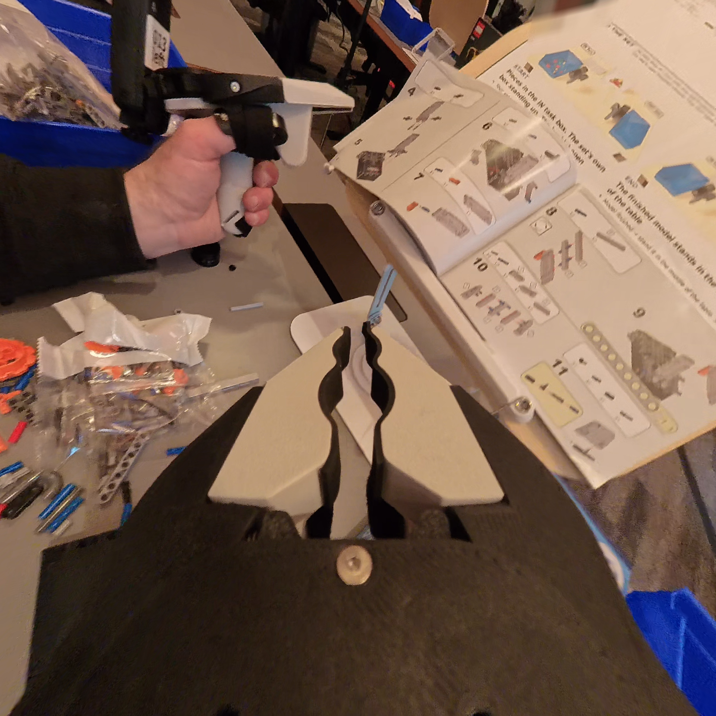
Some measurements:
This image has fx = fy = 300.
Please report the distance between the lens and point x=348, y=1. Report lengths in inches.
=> ~67 inches
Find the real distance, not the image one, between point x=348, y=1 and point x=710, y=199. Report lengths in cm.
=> ~243 centimetres
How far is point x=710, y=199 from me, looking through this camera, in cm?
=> ~21 centimetres
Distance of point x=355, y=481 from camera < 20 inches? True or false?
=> true
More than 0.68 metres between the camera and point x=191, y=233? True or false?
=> false
